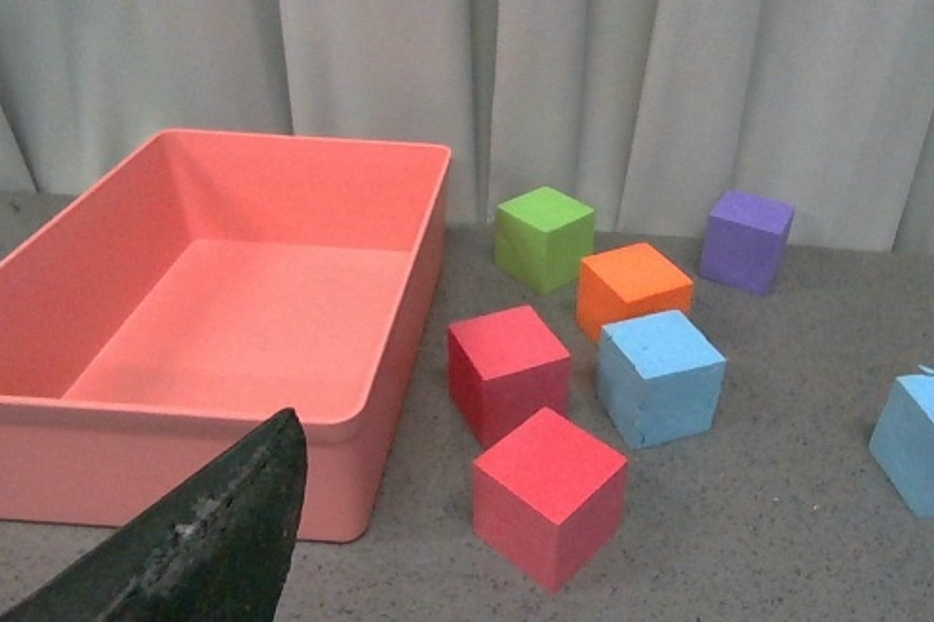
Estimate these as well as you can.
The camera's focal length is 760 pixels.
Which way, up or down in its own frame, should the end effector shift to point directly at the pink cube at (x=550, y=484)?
down
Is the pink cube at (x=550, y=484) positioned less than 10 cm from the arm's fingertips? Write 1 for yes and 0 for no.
0
